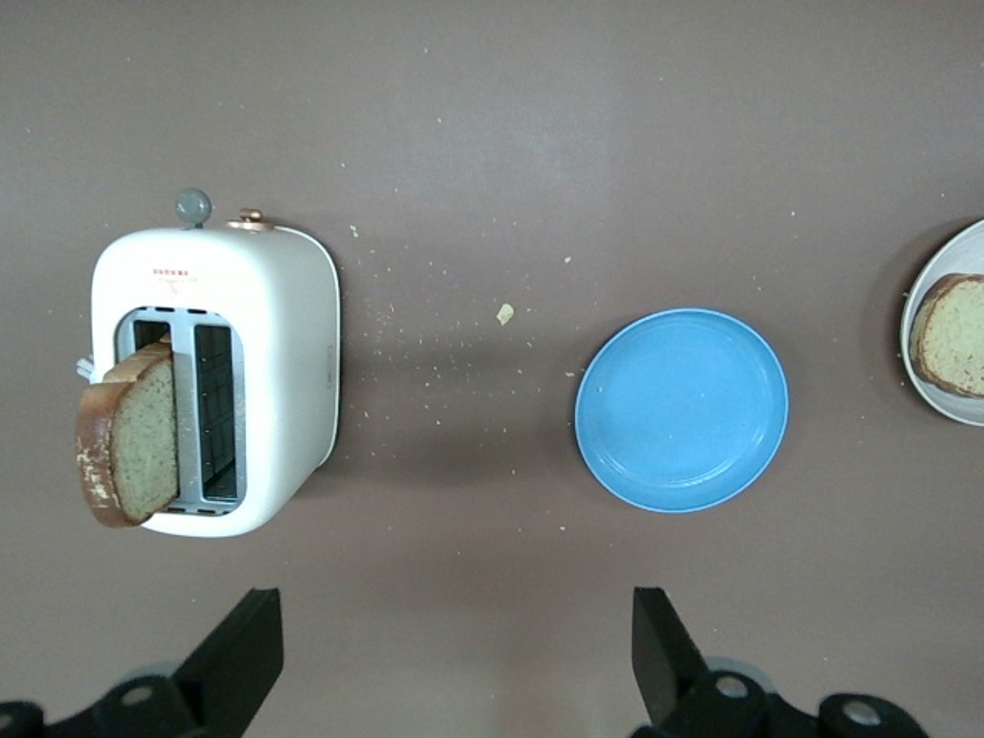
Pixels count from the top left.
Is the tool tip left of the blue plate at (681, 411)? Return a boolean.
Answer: True
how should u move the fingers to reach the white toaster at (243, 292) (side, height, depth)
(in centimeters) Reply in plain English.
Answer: In the tool frame, the white toaster at (243, 292) is offset from the fingertips by 15.8cm to the left, 9.6cm up and 23.7cm forward.
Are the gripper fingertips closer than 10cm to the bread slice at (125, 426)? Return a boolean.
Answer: False
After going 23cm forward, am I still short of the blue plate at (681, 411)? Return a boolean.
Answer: True
